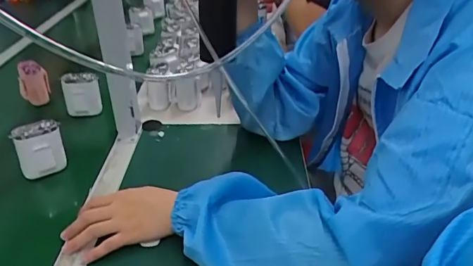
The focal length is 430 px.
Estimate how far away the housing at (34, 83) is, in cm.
92.0
